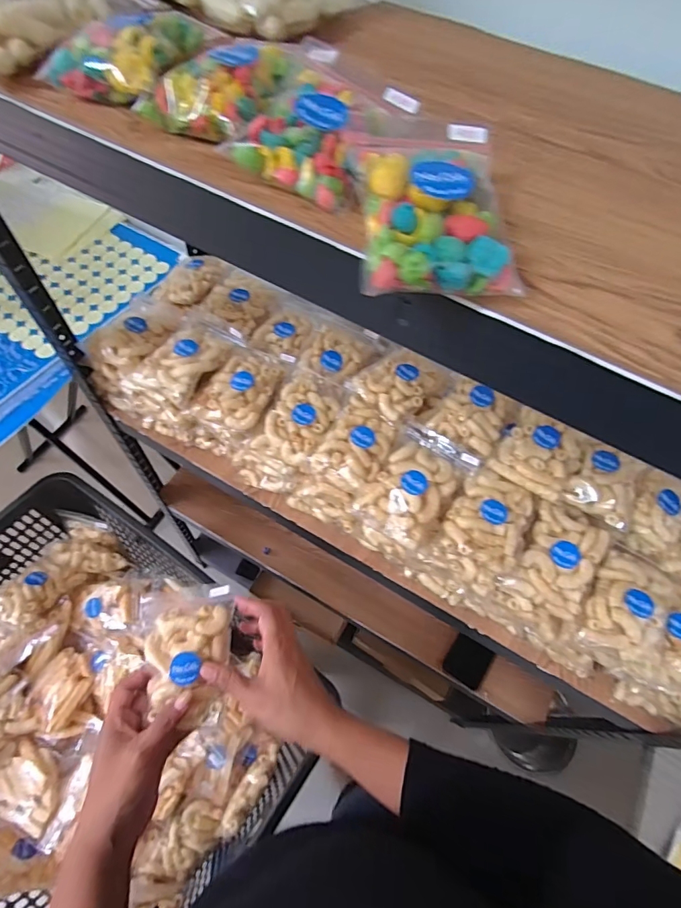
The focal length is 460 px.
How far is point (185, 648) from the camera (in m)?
0.452
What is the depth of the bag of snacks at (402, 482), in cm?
53.6
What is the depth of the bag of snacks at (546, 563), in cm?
52.1
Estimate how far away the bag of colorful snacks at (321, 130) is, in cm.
25.6
